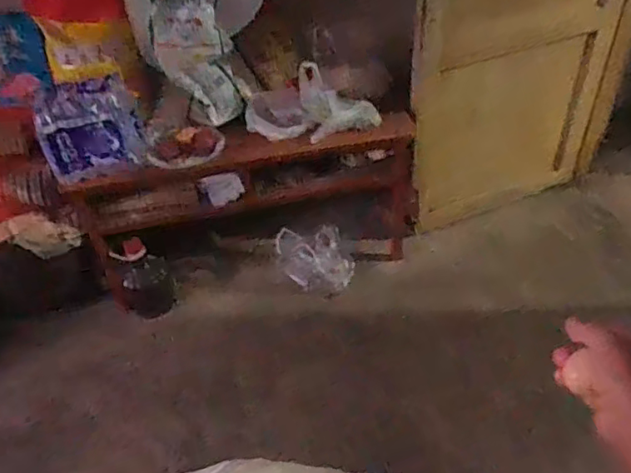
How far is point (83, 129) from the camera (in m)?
1.457
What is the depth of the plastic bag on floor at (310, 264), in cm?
187.6
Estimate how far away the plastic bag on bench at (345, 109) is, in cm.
164.5
